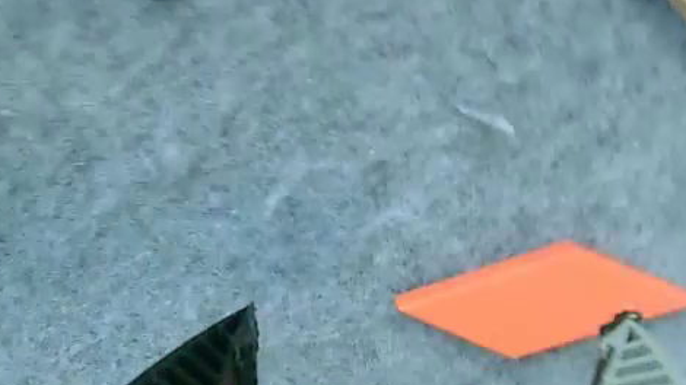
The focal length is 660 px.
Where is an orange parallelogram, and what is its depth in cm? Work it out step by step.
Pixel: (545, 299)
Edge pixels: (531, 251), (559, 346)
Size in pixels = √((559 − 531)² + (346 − 251)²) = 99 px
Real size ≈ 2.6 cm
Depth = focal length × real size ÷ size in pixels = 660 × 2.6 ÷ 99 = 17.3 cm
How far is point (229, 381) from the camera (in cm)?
11.4
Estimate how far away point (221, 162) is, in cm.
17.6
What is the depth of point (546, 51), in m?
0.161
